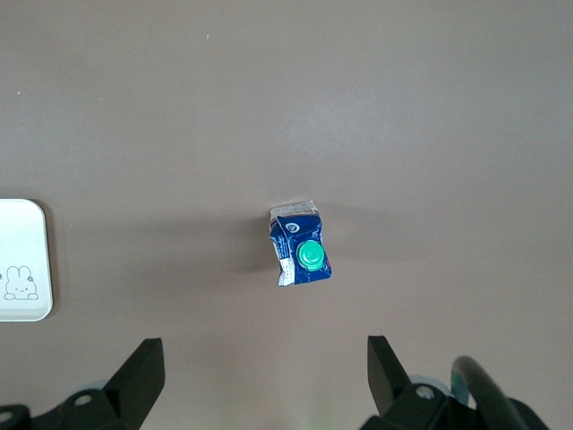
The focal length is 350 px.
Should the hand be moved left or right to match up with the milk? right
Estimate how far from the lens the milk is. about 409 mm
